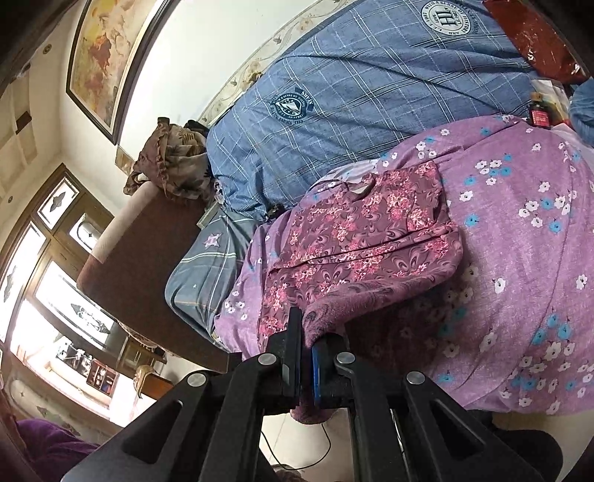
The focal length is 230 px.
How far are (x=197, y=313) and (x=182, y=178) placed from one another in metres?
0.602

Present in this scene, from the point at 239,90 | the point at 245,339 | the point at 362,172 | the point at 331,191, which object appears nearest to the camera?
the point at 245,339

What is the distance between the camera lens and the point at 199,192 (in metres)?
0.971

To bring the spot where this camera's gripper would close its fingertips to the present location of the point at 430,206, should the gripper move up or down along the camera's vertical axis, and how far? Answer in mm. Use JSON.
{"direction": "up", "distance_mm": 115}

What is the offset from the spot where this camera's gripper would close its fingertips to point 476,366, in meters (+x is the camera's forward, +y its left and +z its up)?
(0.057, -0.206, -0.097)

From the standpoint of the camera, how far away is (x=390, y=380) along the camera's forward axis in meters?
0.070

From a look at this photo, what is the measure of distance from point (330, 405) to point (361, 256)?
1.129 ft

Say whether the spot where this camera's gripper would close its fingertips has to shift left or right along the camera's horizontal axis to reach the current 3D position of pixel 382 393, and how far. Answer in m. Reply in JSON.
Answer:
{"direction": "right", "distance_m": 0.025}

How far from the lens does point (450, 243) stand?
275 mm

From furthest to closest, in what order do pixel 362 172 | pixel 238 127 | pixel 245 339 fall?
1. pixel 238 127
2. pixel 362 172
3. pixel 245 339

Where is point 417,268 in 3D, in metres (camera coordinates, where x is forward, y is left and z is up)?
(0.304, -0.169, -0.021)

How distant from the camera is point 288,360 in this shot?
8.4cm

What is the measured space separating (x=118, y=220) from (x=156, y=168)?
0.902ft

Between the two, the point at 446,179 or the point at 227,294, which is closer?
the point at 446,179

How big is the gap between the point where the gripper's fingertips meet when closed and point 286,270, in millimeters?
401

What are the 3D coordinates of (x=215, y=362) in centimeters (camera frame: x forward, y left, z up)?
(94.1, 40.4, -51.3)

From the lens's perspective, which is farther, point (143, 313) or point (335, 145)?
point (143, 313)

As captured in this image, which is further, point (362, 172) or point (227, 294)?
point (227, 294)

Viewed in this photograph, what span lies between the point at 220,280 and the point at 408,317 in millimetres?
590

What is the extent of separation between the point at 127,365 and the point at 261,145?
7.680 ft

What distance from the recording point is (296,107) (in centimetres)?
57.5

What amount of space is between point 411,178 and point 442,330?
31.0 centimetres

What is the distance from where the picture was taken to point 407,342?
264 millimetres

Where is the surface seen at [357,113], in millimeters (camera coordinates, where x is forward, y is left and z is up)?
(504, -147, 368)

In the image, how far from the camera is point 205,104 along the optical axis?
904mm

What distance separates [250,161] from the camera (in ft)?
2.569

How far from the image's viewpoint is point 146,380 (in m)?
1.400
